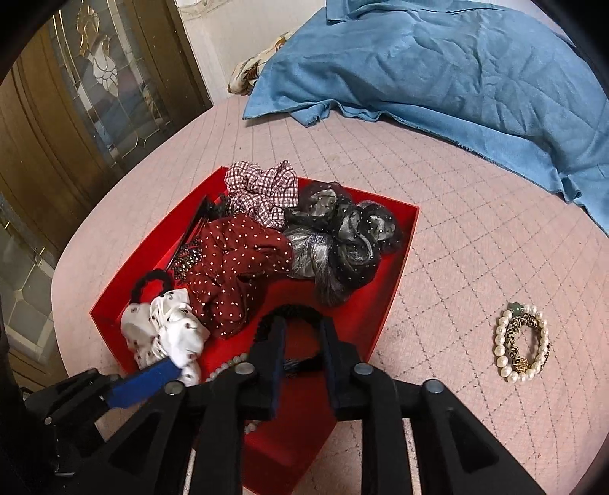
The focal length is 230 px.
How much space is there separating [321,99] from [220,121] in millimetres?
264

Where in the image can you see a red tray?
(396,274)

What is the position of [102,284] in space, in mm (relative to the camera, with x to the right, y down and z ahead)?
(-268, 28, 232)

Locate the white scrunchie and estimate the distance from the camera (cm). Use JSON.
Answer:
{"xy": [164, 331], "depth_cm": 13.2}

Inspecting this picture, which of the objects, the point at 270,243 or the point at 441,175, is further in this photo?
the point at 441,175

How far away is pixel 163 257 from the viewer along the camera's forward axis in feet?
0.761

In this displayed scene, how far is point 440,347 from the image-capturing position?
0.143 meters

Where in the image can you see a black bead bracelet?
(289, 314)

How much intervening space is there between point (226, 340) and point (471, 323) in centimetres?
19.5

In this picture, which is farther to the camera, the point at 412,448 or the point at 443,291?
the point at 443,291

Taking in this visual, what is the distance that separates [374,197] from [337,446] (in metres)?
0.197

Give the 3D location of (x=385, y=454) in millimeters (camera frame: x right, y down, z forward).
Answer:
(21, 47, 41)

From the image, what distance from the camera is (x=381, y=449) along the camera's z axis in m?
0.042

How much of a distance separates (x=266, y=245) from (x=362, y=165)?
7.97 inches

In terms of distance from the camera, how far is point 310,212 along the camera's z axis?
17.8 centimetres

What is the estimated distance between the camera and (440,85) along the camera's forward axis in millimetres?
260

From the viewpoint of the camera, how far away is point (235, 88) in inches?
23.25

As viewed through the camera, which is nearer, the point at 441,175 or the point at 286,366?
the point at 286,366

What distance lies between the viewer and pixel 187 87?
76.4 cm

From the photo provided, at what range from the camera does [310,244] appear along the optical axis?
0.168 metres

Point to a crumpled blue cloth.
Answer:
(457, 69)
